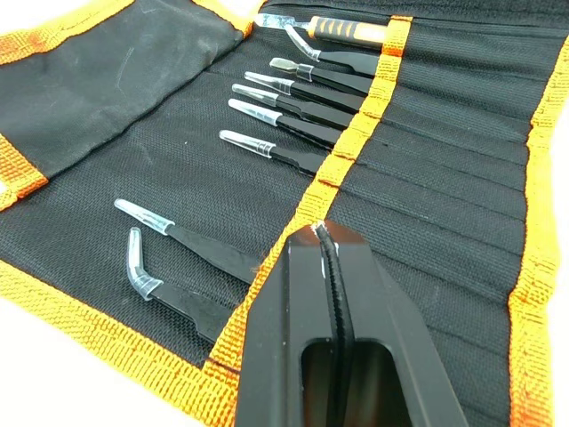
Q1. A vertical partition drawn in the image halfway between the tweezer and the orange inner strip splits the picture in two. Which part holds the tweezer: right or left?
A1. Left

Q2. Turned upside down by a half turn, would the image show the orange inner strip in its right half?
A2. No

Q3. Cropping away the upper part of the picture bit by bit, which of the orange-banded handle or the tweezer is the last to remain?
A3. The tweezer

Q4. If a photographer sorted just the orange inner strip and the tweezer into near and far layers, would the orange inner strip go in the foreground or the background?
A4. The foreground

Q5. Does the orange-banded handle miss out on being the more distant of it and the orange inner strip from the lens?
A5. No

